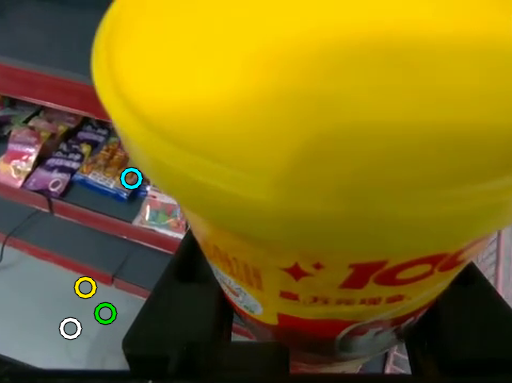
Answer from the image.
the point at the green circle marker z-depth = 118.3 centimeters
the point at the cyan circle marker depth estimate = 83.2 centimeters
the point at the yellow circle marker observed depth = 123.5 centimeters
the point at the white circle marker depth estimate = 118.2 centimeters
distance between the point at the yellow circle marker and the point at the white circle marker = 13.0 centimeters
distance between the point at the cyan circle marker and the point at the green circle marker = 59.1 centimeters
